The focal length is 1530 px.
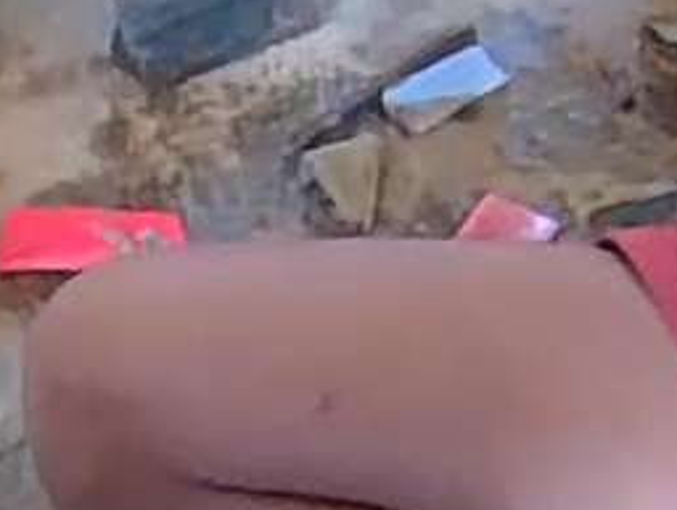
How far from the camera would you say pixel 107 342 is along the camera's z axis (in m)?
0.629

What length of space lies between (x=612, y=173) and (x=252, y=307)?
0.316 m

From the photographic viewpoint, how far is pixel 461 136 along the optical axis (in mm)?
905

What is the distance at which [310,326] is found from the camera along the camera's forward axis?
0.641 meters

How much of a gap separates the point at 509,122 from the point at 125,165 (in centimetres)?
22.8

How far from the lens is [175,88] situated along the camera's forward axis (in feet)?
3.103

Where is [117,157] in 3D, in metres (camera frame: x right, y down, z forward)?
(-0.130, -0.058, 0.921)

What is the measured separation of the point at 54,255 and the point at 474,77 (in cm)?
27.0

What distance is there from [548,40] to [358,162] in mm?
151

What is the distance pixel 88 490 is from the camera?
24.27 inches

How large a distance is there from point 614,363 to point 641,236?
2.25 inches

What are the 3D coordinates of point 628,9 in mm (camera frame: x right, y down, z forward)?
(179, -152, 944)

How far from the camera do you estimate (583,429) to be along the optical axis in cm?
62.3

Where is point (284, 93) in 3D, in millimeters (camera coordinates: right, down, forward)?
(-33, -98, 947)

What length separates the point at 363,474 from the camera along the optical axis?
625 millimetres

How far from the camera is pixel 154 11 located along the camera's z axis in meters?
0.921

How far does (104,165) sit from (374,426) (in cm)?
35.0

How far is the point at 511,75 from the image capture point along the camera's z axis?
92.5 centimetres
